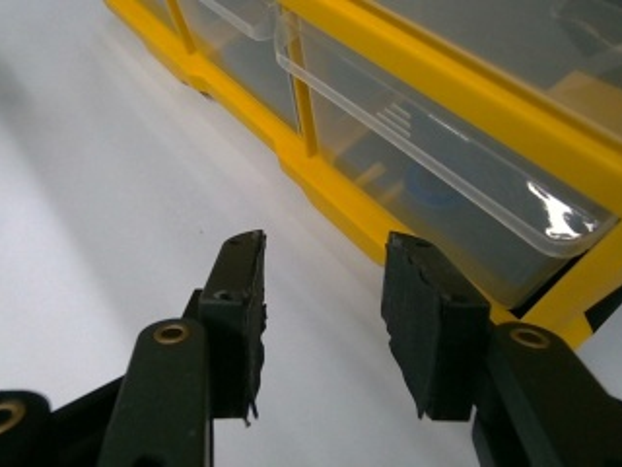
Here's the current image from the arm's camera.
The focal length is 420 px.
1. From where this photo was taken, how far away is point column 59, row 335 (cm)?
21.0
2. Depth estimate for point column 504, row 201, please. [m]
0.114
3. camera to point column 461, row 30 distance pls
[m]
0.102
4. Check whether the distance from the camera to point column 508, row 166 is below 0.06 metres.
No
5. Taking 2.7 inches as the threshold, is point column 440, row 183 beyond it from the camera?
Yes
